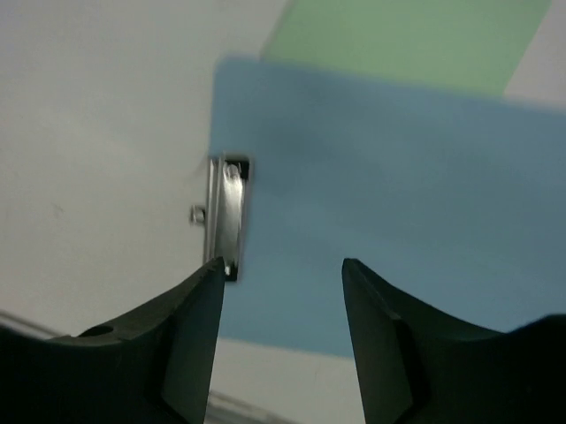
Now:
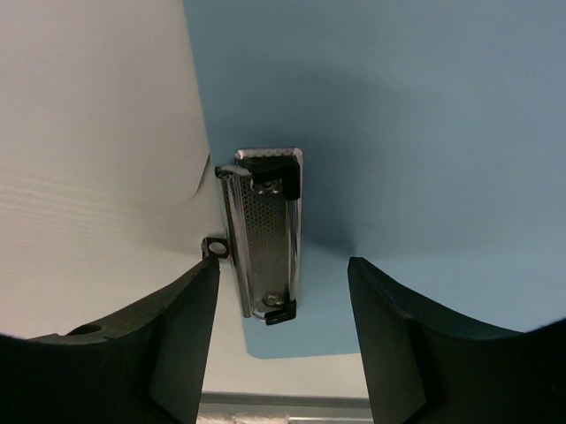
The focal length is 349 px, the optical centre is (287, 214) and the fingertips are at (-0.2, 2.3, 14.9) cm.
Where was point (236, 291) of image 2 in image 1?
[203, 250]
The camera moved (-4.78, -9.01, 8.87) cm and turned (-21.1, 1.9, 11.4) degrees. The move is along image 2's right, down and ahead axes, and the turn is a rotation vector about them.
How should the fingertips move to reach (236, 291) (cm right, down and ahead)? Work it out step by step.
In image 1: (203, 250)
Lens distortion: small
Without the rotation = (203, 250) rotated by (21.1, -1.9, -11.4) degrees = (185, 138)
Disparity in y = 138 − 291 = -153 px
Pixels from centre = 138 − 214 = -76 px
Depth = (focal length × move down − pixels from centre × move ahead) ÷ disparity = (349 × (-9.01) − (-76) × 8.87) ÷ (-153) = (-3144.49 − (-674.12)) ÷ (-153) = -2470.37 ÷ (-153) = 16.1 cm
Right of the camera = (x − centre x) × depth ÷ focal length = (236 − 287) × 16.1 ÷ 349 = -2.4 cm
Down from the camera = (y − centre y) × depth ÷ focal length = (291 − 214) × 16.1 ÷ 349 = 3.6 cm
From the fingertips = (right, down, depth) − fingertips = (-2.4, 3.6, 16.1) − (-0.2, 2.3, 14.9) = (-2.2, 1.3, 1.2) cm
Between the fingers? maybe
